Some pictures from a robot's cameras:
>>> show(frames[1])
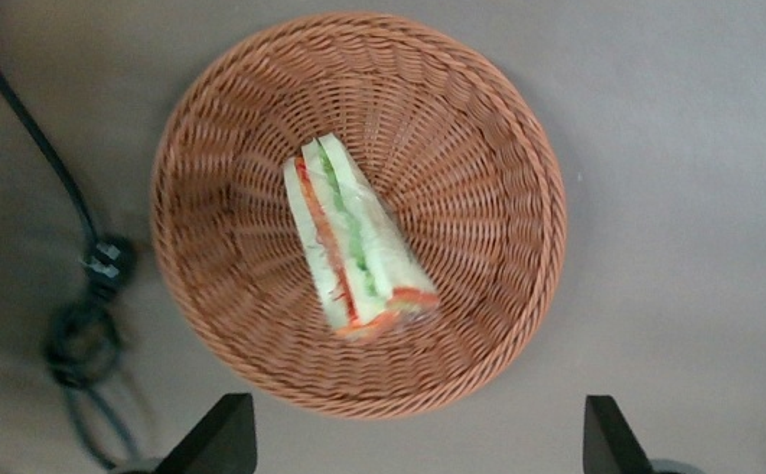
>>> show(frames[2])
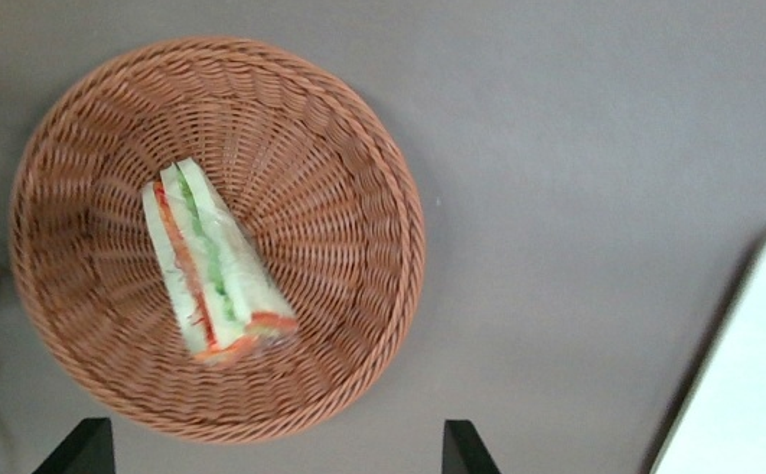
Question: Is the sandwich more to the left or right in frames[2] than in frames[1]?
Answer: Left

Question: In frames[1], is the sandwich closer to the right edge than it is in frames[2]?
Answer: Yes

